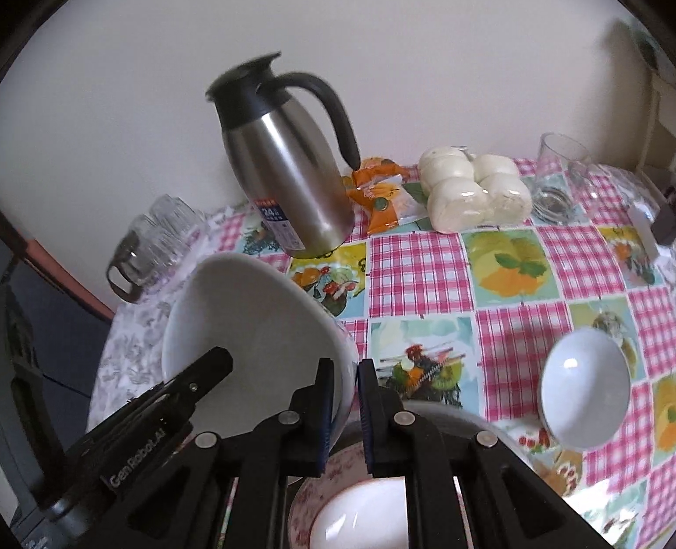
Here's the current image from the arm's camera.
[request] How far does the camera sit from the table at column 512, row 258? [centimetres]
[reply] 29 centimeters
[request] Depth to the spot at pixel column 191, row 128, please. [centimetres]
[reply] 42 centimeters
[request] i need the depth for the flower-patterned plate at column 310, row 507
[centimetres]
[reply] 16 centimeters
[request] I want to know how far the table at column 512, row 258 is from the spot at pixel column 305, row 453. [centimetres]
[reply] 33 centimeters
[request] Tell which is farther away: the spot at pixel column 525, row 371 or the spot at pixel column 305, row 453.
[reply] The spot at pixel column 525, row 371
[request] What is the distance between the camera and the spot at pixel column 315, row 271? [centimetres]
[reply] 38 centimeters
